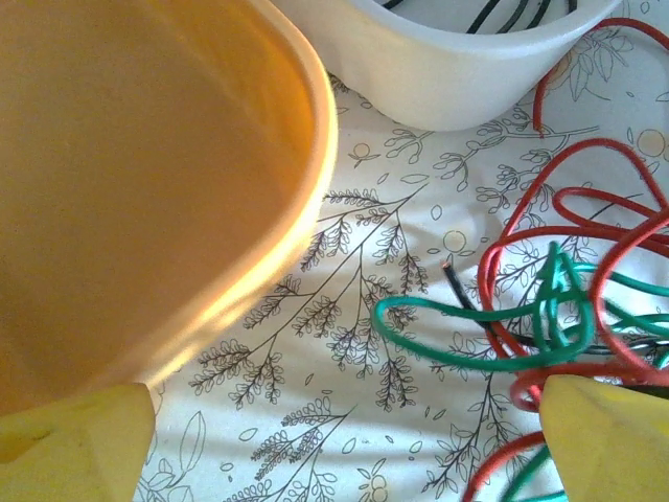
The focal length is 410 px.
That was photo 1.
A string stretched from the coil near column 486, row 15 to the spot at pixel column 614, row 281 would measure 5.1 in.
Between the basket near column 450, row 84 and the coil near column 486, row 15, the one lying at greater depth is the coil.
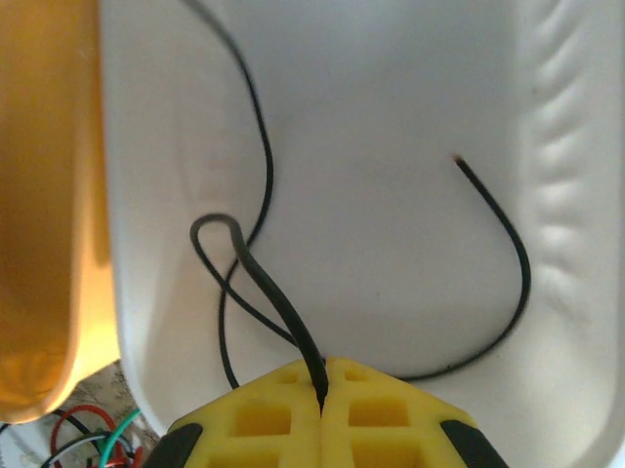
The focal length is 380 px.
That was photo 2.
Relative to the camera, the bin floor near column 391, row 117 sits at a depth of 6.5 in.
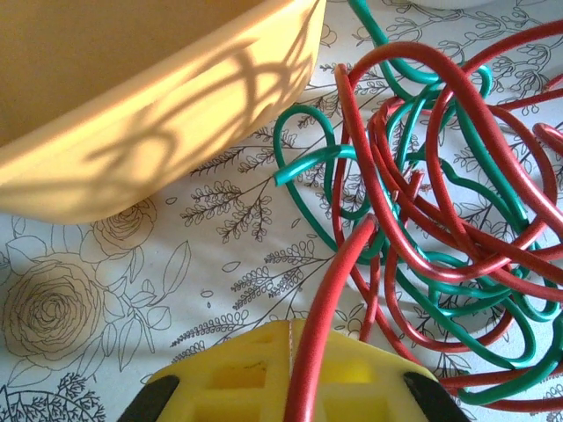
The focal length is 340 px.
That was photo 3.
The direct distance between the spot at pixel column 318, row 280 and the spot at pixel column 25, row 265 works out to 4.5 in.
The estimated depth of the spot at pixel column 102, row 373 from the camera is 4.7 in.
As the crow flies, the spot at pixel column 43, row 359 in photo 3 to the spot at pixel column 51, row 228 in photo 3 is 1.9 in.
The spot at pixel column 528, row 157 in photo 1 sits 6.7 in from the camera.
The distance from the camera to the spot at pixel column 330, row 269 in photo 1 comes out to 6.4 in.
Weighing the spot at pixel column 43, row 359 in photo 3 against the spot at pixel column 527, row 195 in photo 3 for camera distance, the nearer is the spot at pixel column 527, row 195 in photo 3.
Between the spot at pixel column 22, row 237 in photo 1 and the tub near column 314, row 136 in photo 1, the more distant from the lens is the spot at pixel column 22, row 237 in photo 1.
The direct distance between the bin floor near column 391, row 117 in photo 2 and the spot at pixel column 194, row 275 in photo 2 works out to 4.3 in.
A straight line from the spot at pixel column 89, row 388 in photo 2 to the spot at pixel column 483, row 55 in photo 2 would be 11.1 in long.
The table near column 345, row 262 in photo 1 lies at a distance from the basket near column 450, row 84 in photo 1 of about 2.9 in.
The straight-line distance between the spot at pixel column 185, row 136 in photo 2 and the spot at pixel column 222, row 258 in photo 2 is 2.6 in.
